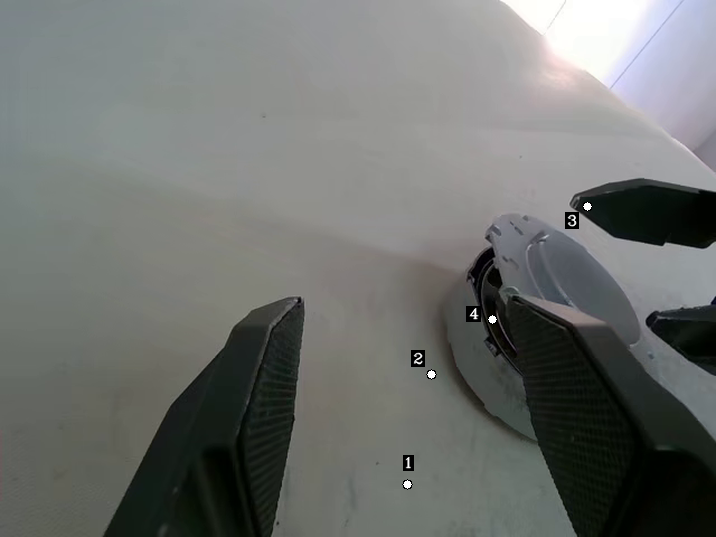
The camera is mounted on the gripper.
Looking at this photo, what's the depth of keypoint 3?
7.4 inches

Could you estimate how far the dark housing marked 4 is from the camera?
6.7 inches

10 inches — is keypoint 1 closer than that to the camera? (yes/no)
yes

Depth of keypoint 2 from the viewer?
7.0 inches

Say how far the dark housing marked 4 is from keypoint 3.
2.7 inches

